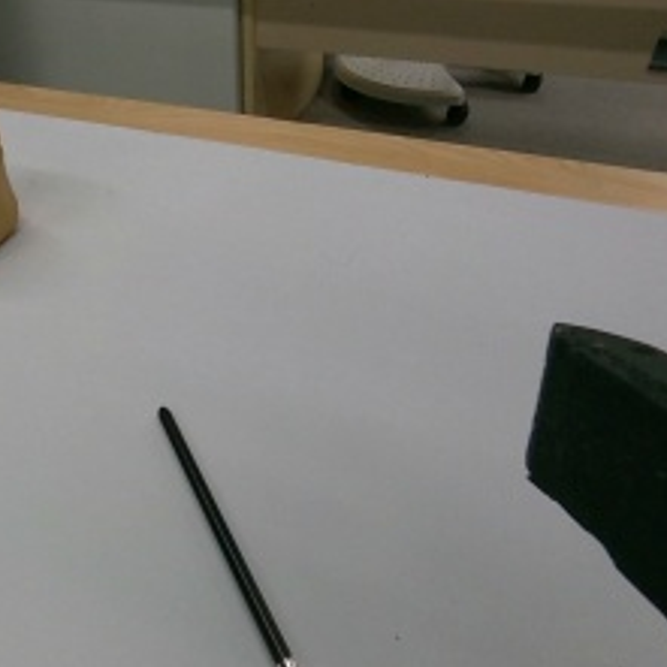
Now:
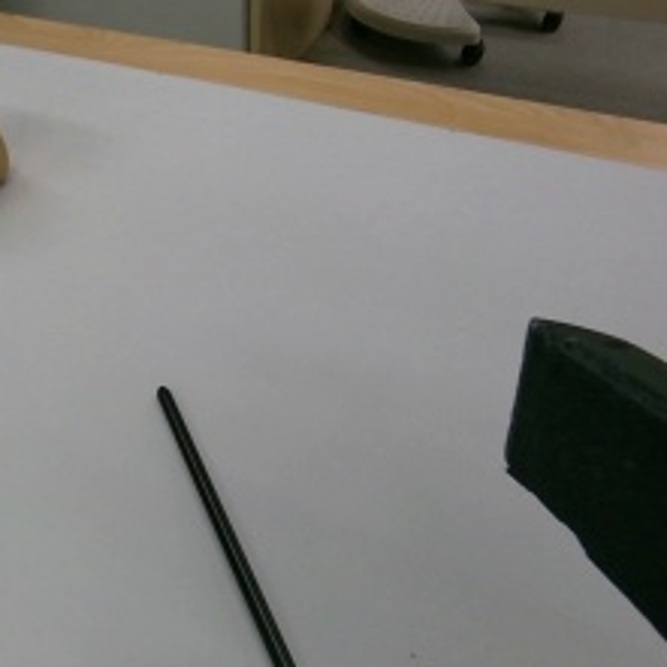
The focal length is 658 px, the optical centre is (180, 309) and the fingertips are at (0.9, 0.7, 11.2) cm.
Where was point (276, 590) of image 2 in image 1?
[276, 592]
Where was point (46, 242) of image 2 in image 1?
[54, 284]
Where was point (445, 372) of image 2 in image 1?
[438, 394]
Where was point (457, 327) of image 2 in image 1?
[446, 353]
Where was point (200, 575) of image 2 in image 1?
[201, 578]
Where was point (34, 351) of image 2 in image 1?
[41, 379]
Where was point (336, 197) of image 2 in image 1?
[323, 238]
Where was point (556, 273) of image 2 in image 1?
[533, 301]
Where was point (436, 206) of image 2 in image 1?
[416, 244]
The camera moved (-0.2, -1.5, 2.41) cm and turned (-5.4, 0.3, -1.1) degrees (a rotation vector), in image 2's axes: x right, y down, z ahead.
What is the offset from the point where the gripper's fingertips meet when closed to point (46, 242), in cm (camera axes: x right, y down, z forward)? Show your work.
In image 1: (54, 284)
Lens distortion: small
With the camera's turn undone = (54, 284) rotated by (5.4, -0.3, 1.1) degrees = (50, 219)
Shift in y = 219 − 242 = -23 px
Pixels from centre = 219 − 309 = -90 px
Depth = (focal length × move down − pixels from centre × move ahead) / shift = (658 × (-1.5) − (-90) × 2.41) / (-23) = (-987 − (-216.9)) / (-23) = -770.1 / (-23) = 33.5 cm
Right of the camera = (x − centre x) × depth / focal length = (46 − 180) × 33.5 / 658 = -6.8 cm
Down from the camera = (y − centre y) × depth / focal length = (242 − 309) × 33.5 / 658 = -3.4 cm
From the fingertips = (right, down, depth) − fingertips = (-6.8, -3.4, 33.5) − (0.9, 0.7, 11.2) = (-7.7, -4.1, 22.3) cm
Between the fingers? no
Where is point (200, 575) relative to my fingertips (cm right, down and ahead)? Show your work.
In image 1: (201, 578)
Lens distortion: small
With the camera's turn undone = (201, 578) rotated by (5.4, -0.3, 1.1) degrees = (193, 508)
Shift in y = 508 − 575 = -67 px
Pixels from centre = 508 − 309 = 199 px
Depth = (focal length × move down − pixels from centre × move ahead) / shift = (658 × (-1.5) − 199 × 2.41) / (-67) = (-987 − 479.59) / (-67) = -1466.59 / (-67) = 21.9 cm
Right of the camera = (x − centre x) × depth / focal length = (200 − 180) × 21.9 / 658 = 0.7 cm
Down from the camera = (y − centre y) × depth / focal length = (575 − 309) × 21.9 / 658 = 8.9 cm
From the fingertips = (right, down, depth) − fingertips = (0.7, 8.9, 21.9) − (0.9, 0.7, 11.2) = (-0.2, 8.2, 10.7) cm
Between the fingers? no
